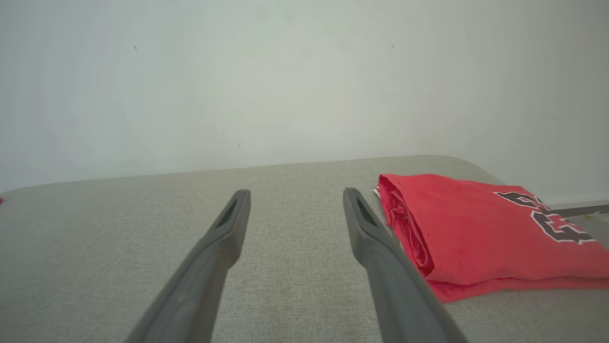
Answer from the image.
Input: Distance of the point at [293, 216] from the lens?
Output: Its depth is about 30.0 centimeters.
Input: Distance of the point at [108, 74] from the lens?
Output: Its depth is about 52.3 centimeters.
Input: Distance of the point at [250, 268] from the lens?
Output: Its depth is about 23.2 centimeters.
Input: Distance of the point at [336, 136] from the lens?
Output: Its depth is about 59.3 centimeters.
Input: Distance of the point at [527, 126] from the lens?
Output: Its depth is about 58.0 centimeters.
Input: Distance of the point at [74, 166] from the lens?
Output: Its depth is about 62.6 centimeters.
